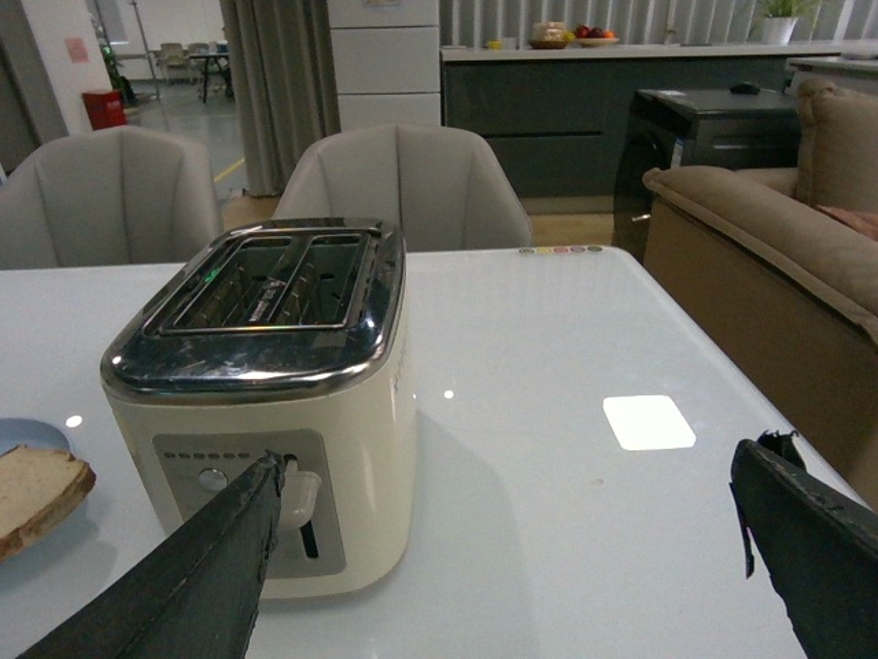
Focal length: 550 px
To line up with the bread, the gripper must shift left.
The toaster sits 0.200 m from the gripper's fingertips.
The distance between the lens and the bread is 0.391 m.
